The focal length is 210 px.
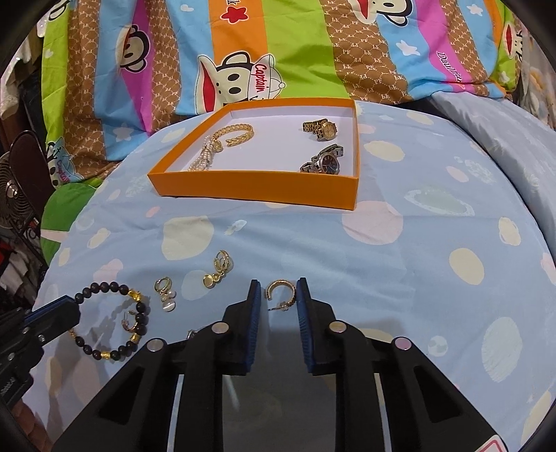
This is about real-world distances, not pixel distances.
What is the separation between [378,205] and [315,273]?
0.261ft

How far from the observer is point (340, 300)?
118 mm

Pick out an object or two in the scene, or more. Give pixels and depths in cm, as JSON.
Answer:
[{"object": "striped pillow", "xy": [278, 52], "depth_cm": 35.9}, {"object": "orange box", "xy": [257, 190], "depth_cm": 17.1}]

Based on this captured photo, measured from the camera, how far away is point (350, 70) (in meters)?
0.354

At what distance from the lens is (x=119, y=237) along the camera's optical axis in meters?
0.187

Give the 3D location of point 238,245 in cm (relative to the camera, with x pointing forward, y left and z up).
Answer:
(15.5, 3.0, -0.8)

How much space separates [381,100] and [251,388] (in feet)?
1.671

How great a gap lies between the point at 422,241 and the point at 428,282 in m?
0.033

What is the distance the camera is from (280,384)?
3.66 inches

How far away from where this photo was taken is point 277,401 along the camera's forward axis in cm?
8.7

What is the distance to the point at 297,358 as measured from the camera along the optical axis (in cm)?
10.1

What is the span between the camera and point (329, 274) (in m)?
0.130

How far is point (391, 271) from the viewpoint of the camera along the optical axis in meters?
0.123

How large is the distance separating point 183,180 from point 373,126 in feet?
0.816

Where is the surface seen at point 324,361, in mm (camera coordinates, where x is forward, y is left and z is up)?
(64, -16, -44)

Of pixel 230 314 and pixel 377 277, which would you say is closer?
pixel 230 314

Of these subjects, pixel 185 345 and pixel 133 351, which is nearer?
pixel 185 345

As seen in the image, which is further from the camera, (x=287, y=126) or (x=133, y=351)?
(x=287, y=126)
